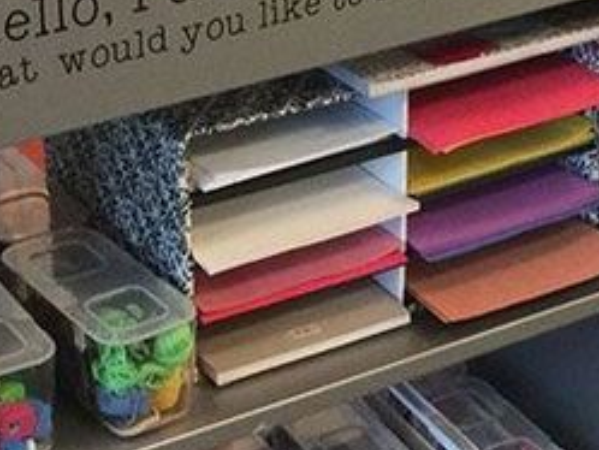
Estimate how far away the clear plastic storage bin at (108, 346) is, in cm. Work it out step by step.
Edge pixels: (57, 229), (173, 422)
True span ≈ 17.5 cm
Span in pixels = √((173 - 57)² + (422 - 229)²) = 225 px
Focal length ≈ 1780 px
Distance = focal length × true span / span in pixels = 1780 × 17.5 / 225 = 138.4 cm
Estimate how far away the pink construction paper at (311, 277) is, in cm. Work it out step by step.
Edge pixels: (194, 304), (403, 245)
True span ≈ 17.9 cm
Span in pixels = √((403 - 194)² + (304 - 245)²) = 217 px
Distance = focal length × true span / span in pixels = 1780 × 17.9 / 217 = 146.8 cm
